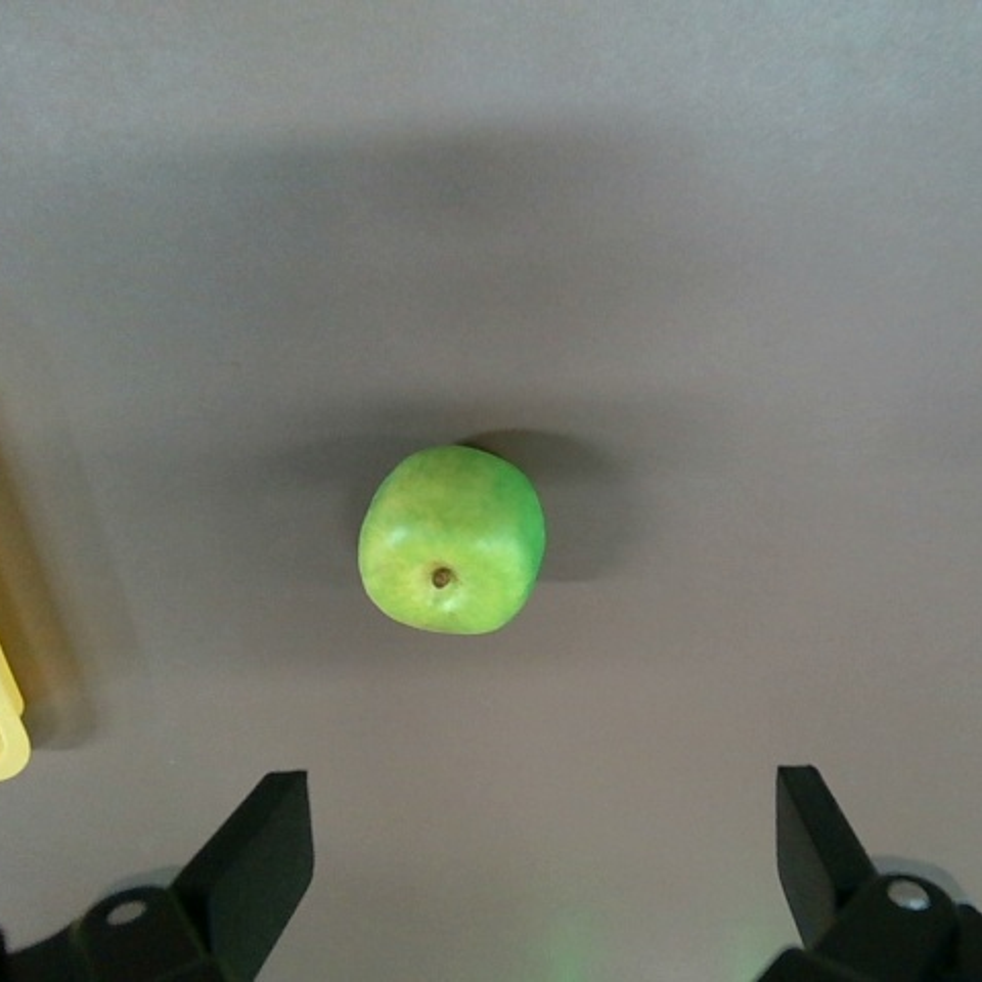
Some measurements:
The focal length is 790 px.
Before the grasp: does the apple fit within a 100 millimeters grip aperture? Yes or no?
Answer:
Yes
